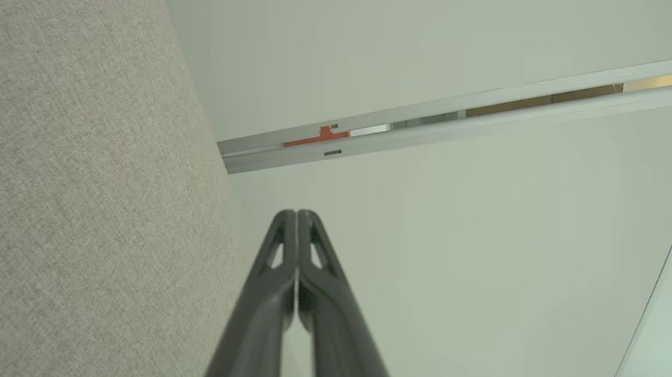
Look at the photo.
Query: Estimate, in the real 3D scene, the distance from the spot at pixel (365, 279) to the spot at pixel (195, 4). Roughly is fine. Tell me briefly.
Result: Estimated: 721 millimetres.
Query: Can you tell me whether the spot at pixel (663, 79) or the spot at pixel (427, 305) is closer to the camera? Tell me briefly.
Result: Looks like the spot at pixel (663, 79).
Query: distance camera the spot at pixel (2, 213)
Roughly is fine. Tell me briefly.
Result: Depth: 139 millimetres.
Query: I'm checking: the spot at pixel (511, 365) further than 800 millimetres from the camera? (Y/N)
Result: Y
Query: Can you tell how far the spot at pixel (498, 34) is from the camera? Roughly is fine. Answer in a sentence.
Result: I'd estimate 676 millimetres.
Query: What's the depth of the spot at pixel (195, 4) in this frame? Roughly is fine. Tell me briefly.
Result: Looks like 620 millimetres.
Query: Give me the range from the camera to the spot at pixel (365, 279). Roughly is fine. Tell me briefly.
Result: 947 millimetres, roughly.
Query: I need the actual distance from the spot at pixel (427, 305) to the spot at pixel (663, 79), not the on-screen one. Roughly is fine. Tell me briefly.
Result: Roughly 677 millimetres in a straight line.
